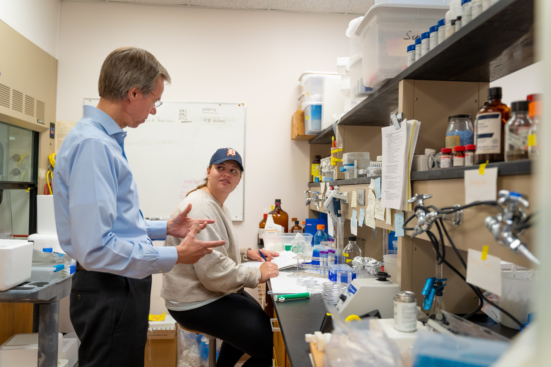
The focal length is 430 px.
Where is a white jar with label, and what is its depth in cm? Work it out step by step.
Pixel: (405, 311)
Edge pixels: (404, 291), (406, 332)
Apparent span = sqrt((406 - 404)**2 + (332 - 291)**2) = 41 px
Real span ~ 9.4 cm
Distance = focal length * real span / apparent span = 430 * 9.4 / 41 = 98.6 cm
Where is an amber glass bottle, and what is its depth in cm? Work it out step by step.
Pixel: (491, 128)
Edge pixels: (485, 162), (496, 87)
Apparent span = sqrt((496 - 485)**2 + (162 - 87)**2) = 76 px
Real span ~ 15.8 cm
Distance = focal length * real span / apparent span = 430 * 15.8 / 76 = 89.4 cm
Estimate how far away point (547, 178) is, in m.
0.481
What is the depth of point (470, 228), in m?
0.918
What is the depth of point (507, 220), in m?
0.732
